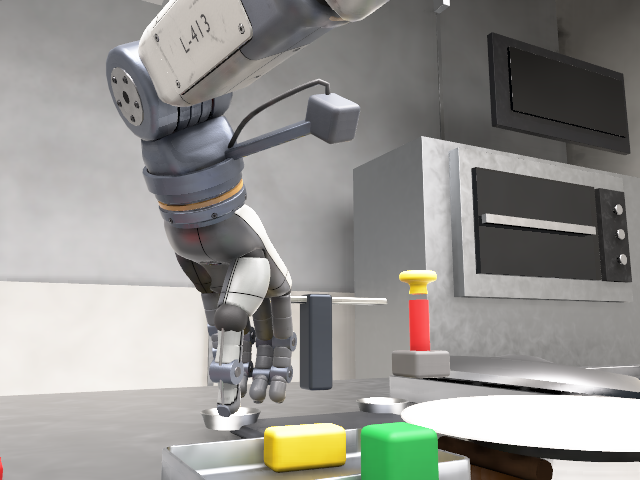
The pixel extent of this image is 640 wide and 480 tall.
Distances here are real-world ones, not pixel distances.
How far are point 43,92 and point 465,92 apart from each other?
2674mm

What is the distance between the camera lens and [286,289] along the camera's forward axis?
44.3 cm

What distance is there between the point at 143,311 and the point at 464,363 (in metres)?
2.328

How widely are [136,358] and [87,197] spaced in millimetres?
798

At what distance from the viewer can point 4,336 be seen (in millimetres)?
2461

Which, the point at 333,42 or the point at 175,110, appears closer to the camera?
the point at 175,110

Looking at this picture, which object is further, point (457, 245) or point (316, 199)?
point (316, 199)

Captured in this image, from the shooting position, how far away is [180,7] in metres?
0.269

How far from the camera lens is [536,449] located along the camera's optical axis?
0.372m

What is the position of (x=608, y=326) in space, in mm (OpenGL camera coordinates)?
(1504, -451, -3005)

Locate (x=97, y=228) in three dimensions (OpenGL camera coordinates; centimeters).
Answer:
(-106.0, 5.5, -274.7)

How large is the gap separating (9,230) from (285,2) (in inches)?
107.40

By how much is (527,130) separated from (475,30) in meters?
1.375

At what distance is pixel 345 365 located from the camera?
321.0 cm

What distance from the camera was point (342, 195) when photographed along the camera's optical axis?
3.418 meters

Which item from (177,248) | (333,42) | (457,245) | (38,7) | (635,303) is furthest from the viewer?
(333,42)

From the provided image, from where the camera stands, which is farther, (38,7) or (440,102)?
(440,102)

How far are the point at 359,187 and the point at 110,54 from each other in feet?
8.956

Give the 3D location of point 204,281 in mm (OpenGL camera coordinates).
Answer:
(-88, -32, -440)

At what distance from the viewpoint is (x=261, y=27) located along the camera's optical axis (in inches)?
9.15

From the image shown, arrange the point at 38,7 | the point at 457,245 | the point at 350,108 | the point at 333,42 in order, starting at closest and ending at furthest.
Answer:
the point at 350,108 → the point at 457,245 → the point at 38,7 → the point at 333,42

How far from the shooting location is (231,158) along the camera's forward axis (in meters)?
0.368

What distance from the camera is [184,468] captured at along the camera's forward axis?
33.2 cm
